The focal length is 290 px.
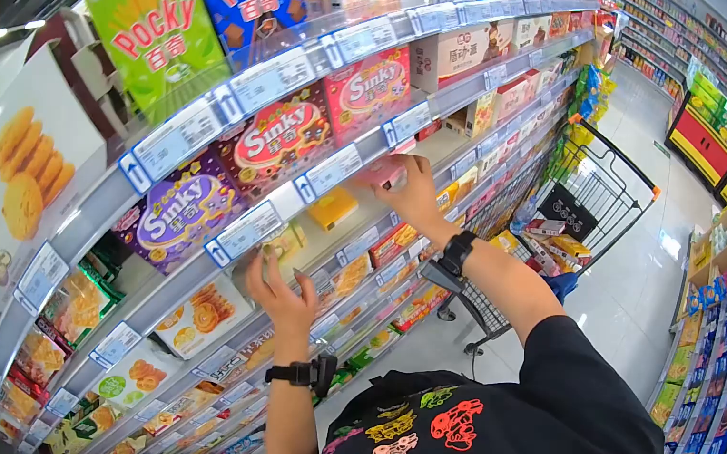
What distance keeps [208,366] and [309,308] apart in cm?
25.3

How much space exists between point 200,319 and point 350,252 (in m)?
0.292

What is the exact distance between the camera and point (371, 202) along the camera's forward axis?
0.577 metres

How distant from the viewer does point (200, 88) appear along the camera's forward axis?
0.205 metres

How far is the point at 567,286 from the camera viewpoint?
663mm

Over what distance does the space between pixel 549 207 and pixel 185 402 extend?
4.632 ft

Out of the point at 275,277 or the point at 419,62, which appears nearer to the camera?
the point at 275,277

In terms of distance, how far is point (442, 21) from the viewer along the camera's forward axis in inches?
12.07

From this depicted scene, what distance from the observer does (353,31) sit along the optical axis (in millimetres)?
254

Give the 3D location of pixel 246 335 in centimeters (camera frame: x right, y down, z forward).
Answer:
(-21.2, 19.4, 47.5)

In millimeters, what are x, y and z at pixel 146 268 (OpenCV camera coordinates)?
(-299, 55, 320)

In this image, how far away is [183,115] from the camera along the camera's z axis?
0.645ft

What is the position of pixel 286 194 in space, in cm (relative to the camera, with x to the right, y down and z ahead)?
(-9.1, -3.9, 34.0)

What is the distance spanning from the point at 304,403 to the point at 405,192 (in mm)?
359

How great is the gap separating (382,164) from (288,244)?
0.220 m

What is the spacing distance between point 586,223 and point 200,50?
127.0 centimetres

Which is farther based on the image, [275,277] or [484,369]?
[484,369]

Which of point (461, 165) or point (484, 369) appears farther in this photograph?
point (484, 369)

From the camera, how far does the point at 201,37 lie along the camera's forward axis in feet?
0.575

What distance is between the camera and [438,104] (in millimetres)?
431

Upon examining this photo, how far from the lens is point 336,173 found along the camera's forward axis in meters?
0.369

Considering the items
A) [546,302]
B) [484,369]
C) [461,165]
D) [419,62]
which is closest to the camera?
[546,302]

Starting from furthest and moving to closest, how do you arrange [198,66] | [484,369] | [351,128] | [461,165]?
[484,369], [461,165], [351,128], [198,66]
